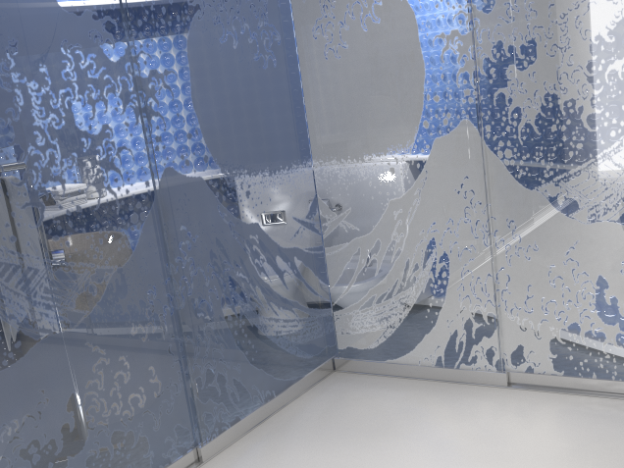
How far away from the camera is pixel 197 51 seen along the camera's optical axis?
11.7ft

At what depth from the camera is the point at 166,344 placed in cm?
343

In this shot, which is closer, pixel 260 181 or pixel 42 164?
pixel 42 164

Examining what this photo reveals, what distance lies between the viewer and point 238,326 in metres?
3.77

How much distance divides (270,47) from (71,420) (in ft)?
6.16

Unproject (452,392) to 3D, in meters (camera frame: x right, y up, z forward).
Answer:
(0.64, -0.73, 3.93)

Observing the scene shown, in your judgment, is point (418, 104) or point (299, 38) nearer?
point (418, 104)

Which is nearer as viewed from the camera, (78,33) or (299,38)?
(78,33)

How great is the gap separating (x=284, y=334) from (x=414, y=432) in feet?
2.67

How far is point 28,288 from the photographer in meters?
2.90

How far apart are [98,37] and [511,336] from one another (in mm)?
2131

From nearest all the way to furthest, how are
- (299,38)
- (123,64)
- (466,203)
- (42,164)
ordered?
(42,164) → (123,64) → (466,203) → (299,38)

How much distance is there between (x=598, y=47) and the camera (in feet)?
11.0

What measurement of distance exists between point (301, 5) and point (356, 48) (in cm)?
34

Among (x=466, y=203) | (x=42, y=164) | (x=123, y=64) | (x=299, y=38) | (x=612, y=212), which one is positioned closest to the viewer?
(x=42, y=164)

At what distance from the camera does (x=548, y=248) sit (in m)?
3.67

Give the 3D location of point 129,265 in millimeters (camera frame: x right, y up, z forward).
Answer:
(-683, -119, 3271)

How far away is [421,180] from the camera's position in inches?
153

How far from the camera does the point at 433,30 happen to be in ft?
12.1

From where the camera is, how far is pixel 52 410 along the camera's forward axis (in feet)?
9.73

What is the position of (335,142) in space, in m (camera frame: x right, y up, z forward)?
(0.11, 0.42, 4.09)

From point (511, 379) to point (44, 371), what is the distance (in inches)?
81.0

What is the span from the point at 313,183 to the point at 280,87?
505 millimetres
